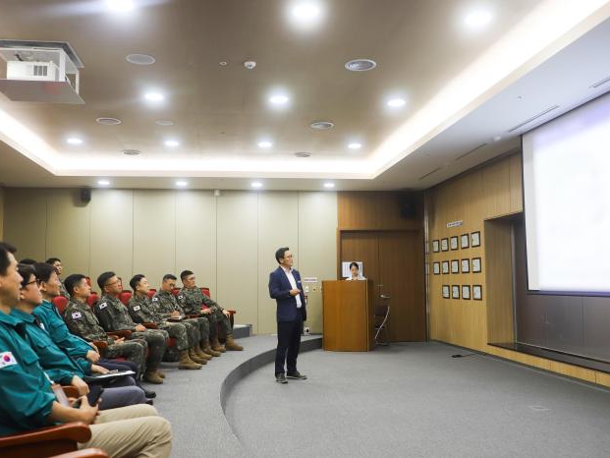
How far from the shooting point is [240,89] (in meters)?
5.85

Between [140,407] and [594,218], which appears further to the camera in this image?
[594,218]

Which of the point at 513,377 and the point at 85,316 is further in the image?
the point at 513,377

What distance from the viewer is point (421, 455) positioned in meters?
3.54

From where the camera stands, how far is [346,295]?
861cm

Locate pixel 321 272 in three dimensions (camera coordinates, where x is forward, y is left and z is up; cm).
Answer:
(1050, -33, -86)

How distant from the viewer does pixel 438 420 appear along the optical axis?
4.42 metres

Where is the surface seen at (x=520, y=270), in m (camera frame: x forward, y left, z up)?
(8.16, -3.27, -0.63)

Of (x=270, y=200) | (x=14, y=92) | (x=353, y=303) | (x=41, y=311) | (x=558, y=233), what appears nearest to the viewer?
(x=41, y=311)

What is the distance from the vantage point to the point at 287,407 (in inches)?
193

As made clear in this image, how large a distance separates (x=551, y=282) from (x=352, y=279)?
3.46 m

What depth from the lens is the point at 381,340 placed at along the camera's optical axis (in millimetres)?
10211

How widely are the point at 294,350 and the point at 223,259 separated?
14.4 ft

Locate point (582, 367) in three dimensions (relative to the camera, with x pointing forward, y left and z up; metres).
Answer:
(5.86, -3.03, -1.50)

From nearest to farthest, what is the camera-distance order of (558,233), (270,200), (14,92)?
1. (14,92)
2. (558,233)
3. (270,200)

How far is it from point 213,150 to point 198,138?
0.82 m

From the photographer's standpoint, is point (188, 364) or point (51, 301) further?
point (188, 364)

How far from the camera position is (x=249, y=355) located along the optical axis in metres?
7.08

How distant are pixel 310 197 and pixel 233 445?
25.1 ft

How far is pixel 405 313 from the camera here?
10456 mm

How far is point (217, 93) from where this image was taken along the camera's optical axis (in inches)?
235

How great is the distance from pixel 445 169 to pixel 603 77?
12.7 ft

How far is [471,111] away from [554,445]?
334 centimetres
